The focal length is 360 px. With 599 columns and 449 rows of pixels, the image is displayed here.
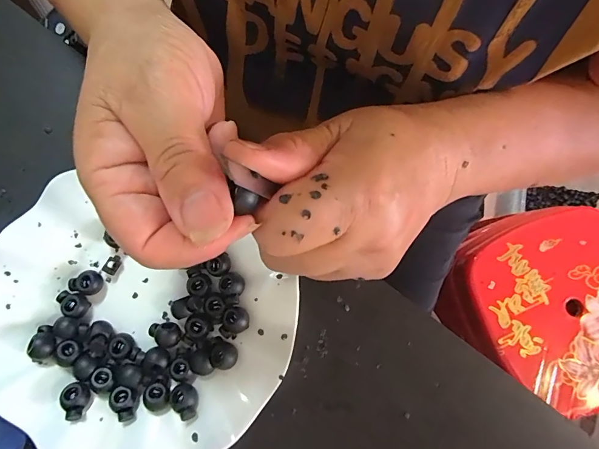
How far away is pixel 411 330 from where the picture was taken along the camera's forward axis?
24.4 centimetres

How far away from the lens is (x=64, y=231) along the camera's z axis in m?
0.23

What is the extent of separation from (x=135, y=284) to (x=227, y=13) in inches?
7.04

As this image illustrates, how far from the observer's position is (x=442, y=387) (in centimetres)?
24.0

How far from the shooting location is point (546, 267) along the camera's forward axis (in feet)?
1.82

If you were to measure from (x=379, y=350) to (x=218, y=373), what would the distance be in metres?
0.10

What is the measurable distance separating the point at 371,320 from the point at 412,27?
0.17m

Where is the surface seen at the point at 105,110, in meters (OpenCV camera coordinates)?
(-0.072, -0.042, 0.129)

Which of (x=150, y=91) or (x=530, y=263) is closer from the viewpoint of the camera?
(x=150, y=91)

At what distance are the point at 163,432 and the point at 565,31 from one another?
286 millimetres

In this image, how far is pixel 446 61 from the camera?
0.630ft

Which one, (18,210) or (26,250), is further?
(18,210)

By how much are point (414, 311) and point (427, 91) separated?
135 millimetres

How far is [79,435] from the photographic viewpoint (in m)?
0.20

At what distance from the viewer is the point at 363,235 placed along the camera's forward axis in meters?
0.14

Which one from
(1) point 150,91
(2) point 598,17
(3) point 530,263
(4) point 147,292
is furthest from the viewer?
(3) point 530,263

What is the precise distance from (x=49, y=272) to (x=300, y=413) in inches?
7.21

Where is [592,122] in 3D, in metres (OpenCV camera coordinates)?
(0.165, -0.058, 0.224)

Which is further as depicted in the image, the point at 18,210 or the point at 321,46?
the point at 18,210

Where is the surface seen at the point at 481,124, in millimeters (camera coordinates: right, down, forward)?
(89, -49, 190)

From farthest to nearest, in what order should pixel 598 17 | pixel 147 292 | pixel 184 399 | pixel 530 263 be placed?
pixel 530 263 → pixel 147 292 → pixel 184 399 → pixel 598 17

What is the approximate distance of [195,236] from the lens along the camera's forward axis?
12.0 cm

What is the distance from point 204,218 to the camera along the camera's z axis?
0.397ft
